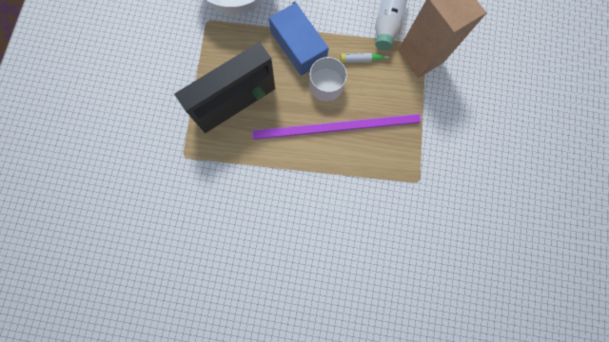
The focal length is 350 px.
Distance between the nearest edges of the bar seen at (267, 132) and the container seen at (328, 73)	43 millimetres
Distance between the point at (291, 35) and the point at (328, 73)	91 millimetres
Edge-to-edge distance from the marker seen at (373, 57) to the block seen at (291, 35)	24 millimetres
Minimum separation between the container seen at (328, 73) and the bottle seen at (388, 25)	78 millimetres
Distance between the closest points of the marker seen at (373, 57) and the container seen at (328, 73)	17 millimetres
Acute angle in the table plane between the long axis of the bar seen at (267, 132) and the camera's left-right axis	6 degrees
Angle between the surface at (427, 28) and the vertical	0 degrees
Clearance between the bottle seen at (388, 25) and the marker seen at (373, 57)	10 millimetres
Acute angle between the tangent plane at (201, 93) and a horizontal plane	1 degree
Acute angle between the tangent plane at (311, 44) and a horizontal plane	0 degrees
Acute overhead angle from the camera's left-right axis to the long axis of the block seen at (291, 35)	57 degrees
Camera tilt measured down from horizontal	79 degrees
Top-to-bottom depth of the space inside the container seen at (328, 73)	38 millimetres
